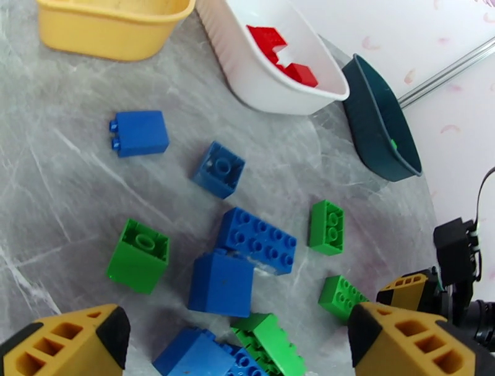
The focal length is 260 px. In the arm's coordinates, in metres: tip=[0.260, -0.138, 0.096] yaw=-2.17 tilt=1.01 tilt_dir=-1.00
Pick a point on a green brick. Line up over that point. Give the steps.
Green brick: at (138, 265)
Where the gripper would land: (172, 309)
Offset right in the picture ≈ -0.031 m
Offset up in the picture ≈ 0.025 m
Picture right, in the arm's axes = (cos(yaw), sin(yaw)) = (cos(-2.17), sin(-2.17)) = (-0.564, -0.826)
Picture up, in the arm's axes = (-sin(yaw), cos(yaw)) = (0.826, -0.564)
Move = offset right · picture right + offset up · picture up = -0.031 · (-0.564, -0.826) + 0.025 · (0.826, -0.564) = (0.038, 0.012) m
Target = tip + move = (0.260, -0.138) + (0.038, 0.012) = (0.298, -0.126) m
Distance to move = √(0.038² + 0.012²) = 0.040 m
Lined up already (within 0.02 m)? 0.040 ≥ 0.02, so no
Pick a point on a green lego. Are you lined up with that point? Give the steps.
Green lego: at (327, 216)
Where the gripper would land: (172, 309)
Offset right in the picture ≈ 0.147 m
Offset up in the picture ≈ 0.088 m
Picture right, in the arm's axes = (cos(yaw), sin(yaw)) = (cos(-2.17), sin(-2.17)) = (-0.564, -0.826)
Picture up, in the arm's axes = (-sin(yaw), cos(yaw)) = (0.826, -0.564)
Move = offset right · picture right + offset up · picture up = 0.147 · (-0.564, -0.826) + 0.088 · (0.826, -0.564) = (-0.010, -0.171) m
Target = tip + move = (0.260, -0.138) + (-0.010, -0.171) = (0.250, -0.309) m
Distance to move = √((-0.010)² + (-0.171)²) = 0.171 m
Lined up (within 0.02 m)? 0.171 ≥ 0.02, so no
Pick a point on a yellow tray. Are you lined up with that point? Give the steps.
Yellow tray: at (127, 30)
Where the gripper would land: (172, 309)
Offset right in the picture ≈ -0.082 m
Offset up in the picture ≈ 0.192 m
Picture right, in the arm's axes = (cos(yaw), sin(yaw)) = (cos(-2.17), sin(-2.17)) = (-0.564, -0.826)
Picture up, in the arm's axes = (-sin(yaw), cos(yaw)) = (0.826, -0.564)
Move = offset right · picture right + offset up · picture up = -0.082 · (-0.564, -0.826) + 0.192 · (0.826, -0.564) = (0.205, -0.041) m
Target = tip + move = (0.260, -0.138) + (0.205, -0.041) = (0.465, -0.179) m
Distance to move = √(0.205² + (-0.041)²) = 0.209 m
Lined up (within 0.02 m)? 0.209 ≥ 0.02, so no
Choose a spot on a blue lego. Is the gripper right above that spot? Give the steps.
Blue lego: at (140, 131)
Where the gripper would land: (172, 309)
Offset right in the picture ≈ -0.042 m
Offset up in the picture ≈ 0.120 m
Picture right, in the arm's axes = (cos(yaw), sin(yaw)) = (cos(-2.17), sin(-2.17)) = (-0.564, -0.826)
Picture up, in the arm's axes = (-sin(yaw), cos(yaw)) = (0.826, -0.564)
Move = offset right · picture right + offset up · picture up = -0.042 · (-0.564, -0.826) + 0.120 · (0.826, -0.564) = (0.123, -0.033) m
Target = tip + move = (0.260, -0.138) + (0.123, -0.033) = (0.383, -0.171) m
Distance to move = √(0.123² + (-0.033)²) = 0.127 m
Lined up (within 0.02 m)? 0.127 ≥ 0.02, so no
